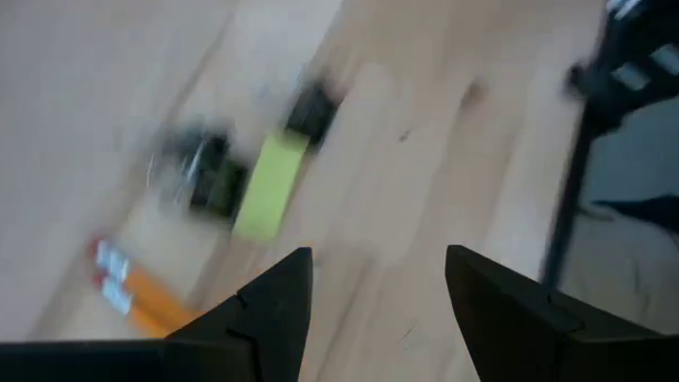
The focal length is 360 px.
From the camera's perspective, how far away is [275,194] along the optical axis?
17.2 centimetres

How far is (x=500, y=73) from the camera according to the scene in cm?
23.4

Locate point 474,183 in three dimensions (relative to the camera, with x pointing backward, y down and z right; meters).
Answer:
(-0.214, -0.005, 0.081)

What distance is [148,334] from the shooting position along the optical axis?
0.486 feet

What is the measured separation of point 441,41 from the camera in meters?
0.22

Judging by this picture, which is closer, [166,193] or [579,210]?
[166,193]

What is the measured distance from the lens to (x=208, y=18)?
18.0cm

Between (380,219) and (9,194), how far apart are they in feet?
0.53

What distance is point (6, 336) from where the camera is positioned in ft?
0.45

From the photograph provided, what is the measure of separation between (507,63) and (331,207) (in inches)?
6.22

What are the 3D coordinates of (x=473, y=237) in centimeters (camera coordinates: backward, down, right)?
(-20.8, 2.7, 7.8)

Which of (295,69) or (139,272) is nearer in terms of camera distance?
(139,272)

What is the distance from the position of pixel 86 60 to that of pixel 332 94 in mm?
114

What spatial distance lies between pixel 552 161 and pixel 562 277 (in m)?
0.08

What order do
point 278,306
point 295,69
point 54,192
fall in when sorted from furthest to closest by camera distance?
1. point 295,69
2. point 54,192
3. point 278,306

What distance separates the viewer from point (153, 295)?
0.496 ft

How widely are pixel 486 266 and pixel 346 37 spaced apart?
0.16 meters

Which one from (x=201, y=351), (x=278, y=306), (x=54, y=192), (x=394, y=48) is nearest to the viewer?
(x=201, y=351)

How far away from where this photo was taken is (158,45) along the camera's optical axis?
0.17 metres

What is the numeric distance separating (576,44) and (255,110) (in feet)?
0.79

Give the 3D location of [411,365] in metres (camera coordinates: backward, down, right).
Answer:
(-0.184, 0.091, 0.037)

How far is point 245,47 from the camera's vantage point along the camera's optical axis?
184 mm

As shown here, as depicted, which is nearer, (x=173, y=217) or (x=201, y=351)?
(x=201, y=351)
